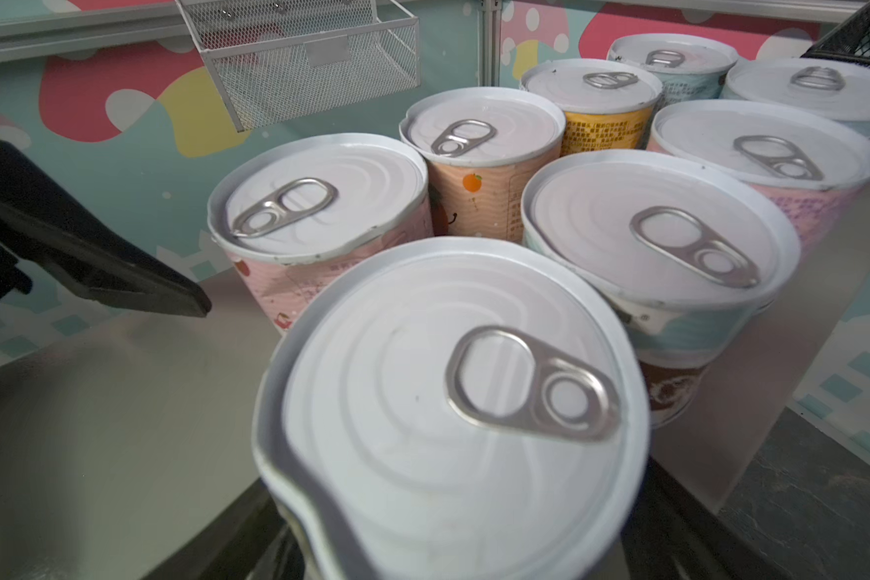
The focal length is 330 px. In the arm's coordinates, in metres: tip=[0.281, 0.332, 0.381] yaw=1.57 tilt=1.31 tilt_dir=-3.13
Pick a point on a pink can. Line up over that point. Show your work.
Pink can: pixel (808, 162)
Where the gripper would land: (462, 459)
Offset right in the image ≈ 0.123 m
Offset up in the image ≈ 0.073 m
Image right, in the arm's axes = (cos(yaw), sin(yaw)) = (cos(1.57), sin(1.57)) = (0.001, 1.000)
Image up, in the arm's axes = (-sin(yaw), cos(yaw)) = (-1.000, 0.001)
Move = offset right · image right + offset up · image up = 0.123 · (0.001, 1.000) + 0.073 · (-1.000, 0.001) = (-0.073, 0.123) m
Target = tip + move = (0.281, 0.332) + (-0.073, 0.123) = (0.208, 0.455) m
Length of the move = √((-0.073)² + 0.123²) = 0.143 m
Lined up to begin with (within 0.02 m)? 0.143 ≥ 0.02, so no
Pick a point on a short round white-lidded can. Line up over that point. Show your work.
Short round white-lidded can: pixel (452, 417)
Where the gripper would land: (462, 459)
Offset right in the image ≈ -0.001 m
Offset up in the image ≈ -0.007 m (measured parallel to the ground, though from here the point appears above the landing spot)
Image right, in the arm's axes = (cos(yaw), sin(yaw)) = (cos(1.57), sin(1.57)) = (0.001, 1.000)
Image up, in the arm's axes = (-sin(yaw), cos(yaw)) = (-1.000, 0.001)
Move = offset right · image right + offset up · image up = -0.001 · (0.001, 1.000) + (-0.007) · (-1.000, 0.001) = (0.007, -0.001) m
Target = tip + move = (0.281, 0.332) + (0.007, -0.001) = (0.288, 0.331) m
Length of the move = √(0.007² + (-0.001)²) = 0.007 m
Lined up to begin with (within 0.02 m)? 0.007 < 0.02, so yes
